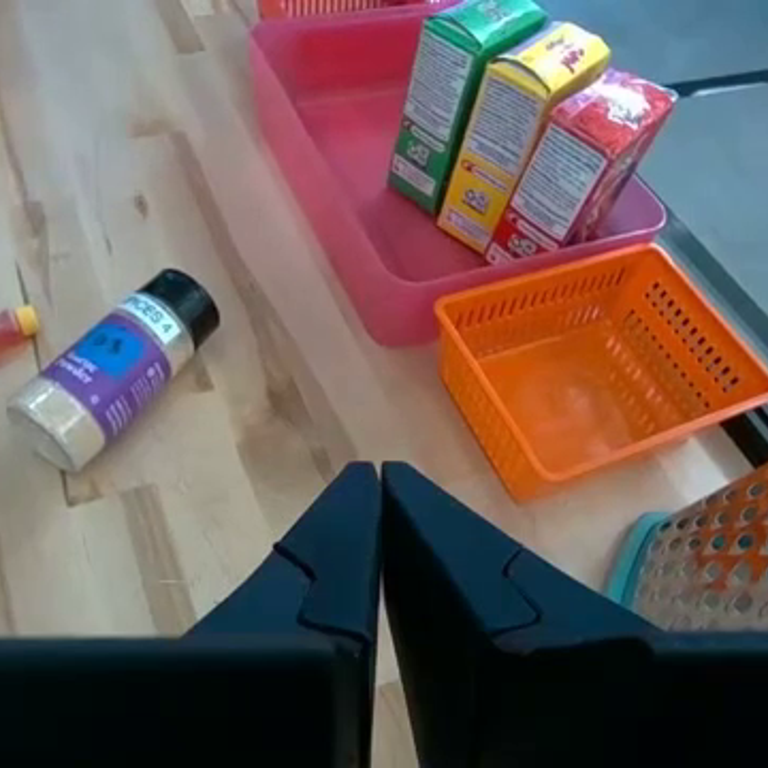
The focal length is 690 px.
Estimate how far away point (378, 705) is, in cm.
30.0
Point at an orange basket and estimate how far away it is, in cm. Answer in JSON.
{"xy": [602, 385], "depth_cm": 41.3}
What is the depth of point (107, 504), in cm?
33.9
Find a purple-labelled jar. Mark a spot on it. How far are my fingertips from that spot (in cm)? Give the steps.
Where the fingertips would meet: pixel (391, 499), depth ≈ 10.9 cm
Purple-labelled jar: pixel (109, 368), depth ≈ 33.0 cm
Forward = object depth - fingertip depth = 33.0 - 10.9 = 22.1 cm
Right of the fingertips ≈ -11.3 cm
Down from the fingertips ≈ -2.5 cm
Distance = sqrt(forward^2 + right^2 + down^2) = sqrt(22.1^2 + (-11.3)^2 + (-2.5)^2) = 24.9 cm
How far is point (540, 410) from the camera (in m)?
0.398
